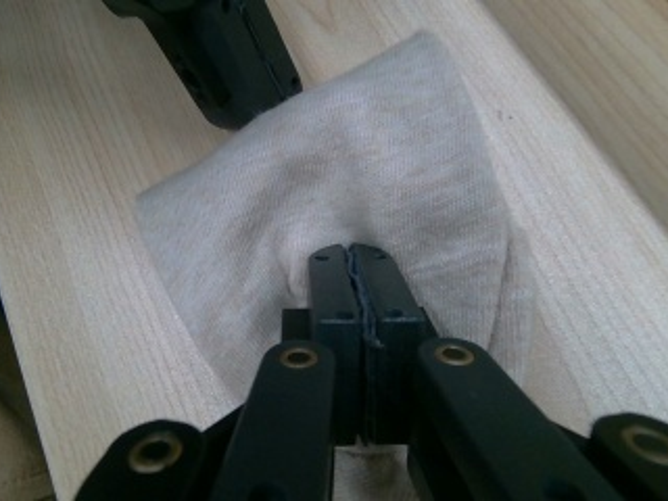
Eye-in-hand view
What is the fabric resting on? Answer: The fabric is resting on a light-coloured surface with a wood grain.
What distance is the spot at 510,182 from the camera at? Roughly is fine. Answer: About 0.13 m from the camera.
Please identify which of the spot at 287,57 and the spot at 309,122 is nearest the camera. Answer: The spot at 309,122 is nearer the lens.
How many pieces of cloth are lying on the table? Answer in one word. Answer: One
Which is farther from the spot the photo was taken from, the spot at 266,26 or the spot at 535,109? Answer: It would be the spot at 535,109.
Find the distance between the cloth @ 389,157 and the camera. Roughly is fine. Answer: Close to 0.09 m.
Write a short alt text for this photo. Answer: A black robotic gripper reaches over a pale grey cloth on a light wooden surface.
